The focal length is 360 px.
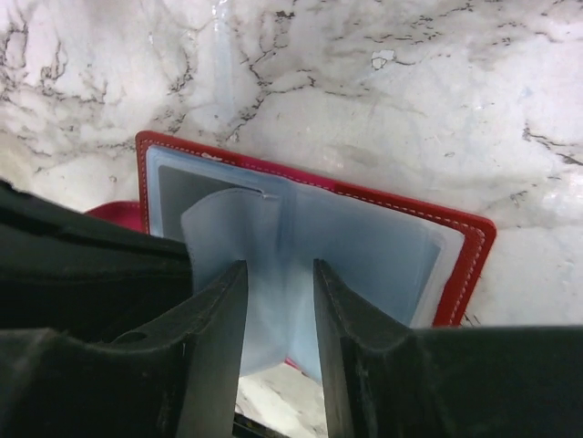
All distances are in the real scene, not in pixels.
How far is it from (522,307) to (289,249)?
9.0 cm

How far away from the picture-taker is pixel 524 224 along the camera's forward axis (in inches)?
4.61

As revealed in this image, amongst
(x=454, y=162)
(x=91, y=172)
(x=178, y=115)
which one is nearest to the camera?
(x=454, y=162)

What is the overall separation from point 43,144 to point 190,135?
0.114m

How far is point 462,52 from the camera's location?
10.6cm

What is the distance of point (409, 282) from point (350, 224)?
1.24 inches

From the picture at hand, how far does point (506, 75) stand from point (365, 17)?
46 mm

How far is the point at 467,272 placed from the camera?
13.0 cm

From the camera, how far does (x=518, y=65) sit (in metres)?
0.102

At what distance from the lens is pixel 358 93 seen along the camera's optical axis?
4.86 inches

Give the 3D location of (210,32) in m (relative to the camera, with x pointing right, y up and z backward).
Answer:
(-0.032, 0.073, -0.138)

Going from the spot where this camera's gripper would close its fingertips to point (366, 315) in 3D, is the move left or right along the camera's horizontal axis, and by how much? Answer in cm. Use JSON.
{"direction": "right", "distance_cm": 2.4}

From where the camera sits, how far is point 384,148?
0.417 feet

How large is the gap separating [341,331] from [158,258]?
76 mm

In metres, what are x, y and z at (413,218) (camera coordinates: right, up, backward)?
(0.043, 0.001, -0.128)

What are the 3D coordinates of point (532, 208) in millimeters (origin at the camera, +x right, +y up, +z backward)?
(77, 4, -114)

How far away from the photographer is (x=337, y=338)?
7.2 centimetres

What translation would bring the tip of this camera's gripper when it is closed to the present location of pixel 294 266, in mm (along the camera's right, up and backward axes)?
(6, 0, -6)

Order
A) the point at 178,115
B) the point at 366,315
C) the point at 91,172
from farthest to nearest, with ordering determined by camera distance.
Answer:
1. the point at 91,172
2. the point at 178,115
3. the point at 366,315

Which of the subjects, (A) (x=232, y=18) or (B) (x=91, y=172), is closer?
(A) (x=232, y=18)

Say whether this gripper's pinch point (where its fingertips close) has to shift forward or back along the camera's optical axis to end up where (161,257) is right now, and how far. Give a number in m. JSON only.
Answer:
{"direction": "back", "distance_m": 0.023}

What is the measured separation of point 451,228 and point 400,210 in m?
0.018

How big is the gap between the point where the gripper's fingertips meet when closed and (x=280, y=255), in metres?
0.007

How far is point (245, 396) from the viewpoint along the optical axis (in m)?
0.223

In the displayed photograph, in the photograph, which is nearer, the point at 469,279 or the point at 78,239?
the point at 78,239

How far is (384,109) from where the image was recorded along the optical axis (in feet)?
0.400

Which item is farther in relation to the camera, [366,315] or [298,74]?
[298,74]
